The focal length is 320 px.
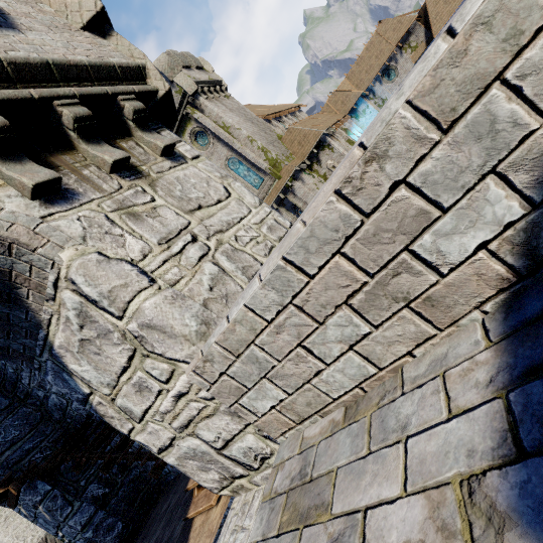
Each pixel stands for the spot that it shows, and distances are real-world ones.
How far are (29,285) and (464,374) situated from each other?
11.5 feet

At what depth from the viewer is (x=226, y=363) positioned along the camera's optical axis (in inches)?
96.2

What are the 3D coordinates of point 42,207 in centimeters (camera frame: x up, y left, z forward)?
(60, 214, 309)

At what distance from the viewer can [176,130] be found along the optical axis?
2963 centimetres

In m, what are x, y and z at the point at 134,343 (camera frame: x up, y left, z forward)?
(-0.66, 1.27, 3.02)

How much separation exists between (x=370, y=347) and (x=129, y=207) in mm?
3057

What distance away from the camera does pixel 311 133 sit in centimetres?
2922

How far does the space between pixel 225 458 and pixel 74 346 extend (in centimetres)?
203

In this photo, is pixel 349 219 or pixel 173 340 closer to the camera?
pixel 349 219

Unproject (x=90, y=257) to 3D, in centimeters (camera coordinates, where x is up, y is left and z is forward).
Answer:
(12, 158, 286)

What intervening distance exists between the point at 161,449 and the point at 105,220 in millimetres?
2811

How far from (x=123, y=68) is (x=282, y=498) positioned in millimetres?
5666

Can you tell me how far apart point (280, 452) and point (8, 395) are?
9.17 meters

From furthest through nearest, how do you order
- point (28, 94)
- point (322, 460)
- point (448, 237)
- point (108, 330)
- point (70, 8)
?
point (70, 8)
point (28, 94)
point (108, 330)
point (322, 460)
point (448, 237)

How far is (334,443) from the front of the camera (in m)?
2.02

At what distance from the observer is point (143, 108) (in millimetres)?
4683

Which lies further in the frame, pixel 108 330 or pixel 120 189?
pixel 120 189

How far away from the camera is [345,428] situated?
2.04 meters

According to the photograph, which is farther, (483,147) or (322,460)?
(322,460)

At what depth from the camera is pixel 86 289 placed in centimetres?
284

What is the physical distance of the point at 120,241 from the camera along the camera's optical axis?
3.30m

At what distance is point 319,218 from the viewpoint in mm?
1631

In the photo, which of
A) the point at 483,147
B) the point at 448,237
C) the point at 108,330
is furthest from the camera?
the point at 108,330
